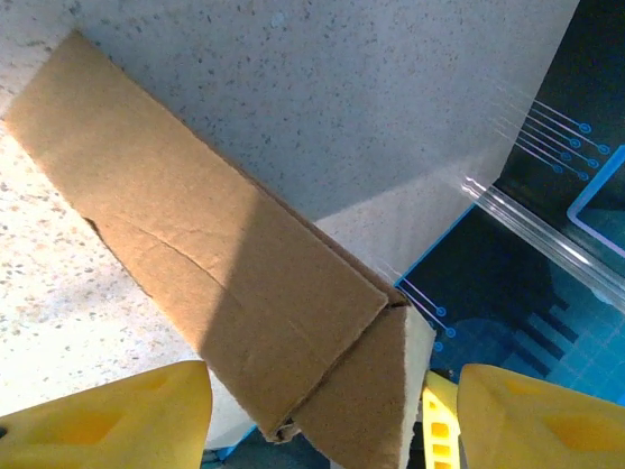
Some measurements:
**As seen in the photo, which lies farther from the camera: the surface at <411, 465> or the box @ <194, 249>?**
the surface at <411, 465>

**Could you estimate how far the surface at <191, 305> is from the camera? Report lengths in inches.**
4.3 in

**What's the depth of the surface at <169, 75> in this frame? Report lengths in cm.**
18.4 cm

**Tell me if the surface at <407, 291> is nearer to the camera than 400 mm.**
nope

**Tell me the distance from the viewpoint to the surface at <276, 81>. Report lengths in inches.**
9.1 in

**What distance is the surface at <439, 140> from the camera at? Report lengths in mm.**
475 mm

